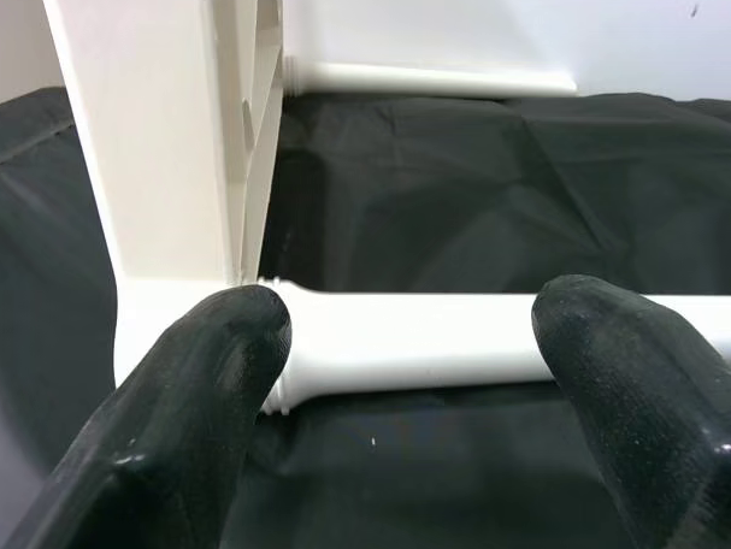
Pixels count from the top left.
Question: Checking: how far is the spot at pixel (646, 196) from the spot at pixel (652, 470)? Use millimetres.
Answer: 343mm or so.

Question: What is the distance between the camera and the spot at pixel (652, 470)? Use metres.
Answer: The camera is 0.065m from the spot at pixel (652, 470).

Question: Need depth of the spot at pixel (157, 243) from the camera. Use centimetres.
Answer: Approximately 16.4cm.

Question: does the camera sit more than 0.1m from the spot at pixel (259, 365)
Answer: no

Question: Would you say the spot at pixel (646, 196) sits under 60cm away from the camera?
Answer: yes

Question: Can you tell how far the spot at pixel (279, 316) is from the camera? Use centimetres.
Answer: 9.3cm from the camera.

